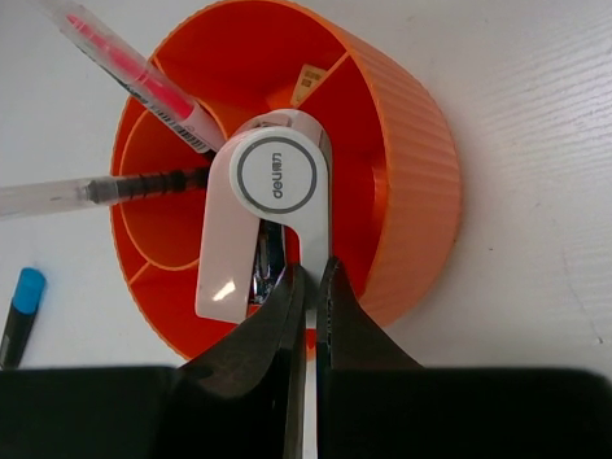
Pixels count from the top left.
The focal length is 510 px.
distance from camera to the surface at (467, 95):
23.8 centimetres
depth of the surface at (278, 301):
11.1 centimetres
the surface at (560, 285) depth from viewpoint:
21.4 centimetres
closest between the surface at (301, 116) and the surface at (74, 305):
the surface at (301, 116)
